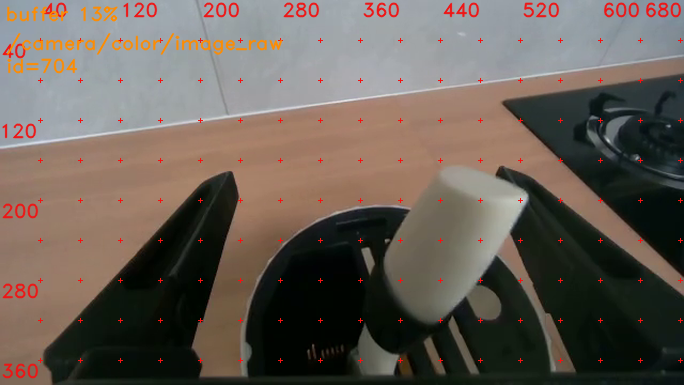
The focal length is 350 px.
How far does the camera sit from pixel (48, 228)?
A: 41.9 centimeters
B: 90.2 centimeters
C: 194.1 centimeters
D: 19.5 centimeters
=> A: 41.9 centimeters
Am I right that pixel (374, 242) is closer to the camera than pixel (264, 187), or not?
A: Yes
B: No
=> A: Yes
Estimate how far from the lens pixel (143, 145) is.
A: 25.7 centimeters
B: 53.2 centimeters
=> B: 53.2 centimeters
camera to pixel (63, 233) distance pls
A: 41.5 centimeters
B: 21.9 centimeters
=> A: 41.5 centimeters
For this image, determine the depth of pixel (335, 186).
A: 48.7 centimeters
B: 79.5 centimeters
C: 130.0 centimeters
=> A: 48.7 centimeters
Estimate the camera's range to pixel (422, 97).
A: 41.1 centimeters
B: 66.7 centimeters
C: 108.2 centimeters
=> B: 66.7 centimeters
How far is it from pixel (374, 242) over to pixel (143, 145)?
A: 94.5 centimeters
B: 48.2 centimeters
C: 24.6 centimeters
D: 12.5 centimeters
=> B: 48.2 centimeters
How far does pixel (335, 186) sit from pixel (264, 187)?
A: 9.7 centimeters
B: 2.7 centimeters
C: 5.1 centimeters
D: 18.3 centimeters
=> A: 9.7 centimeters
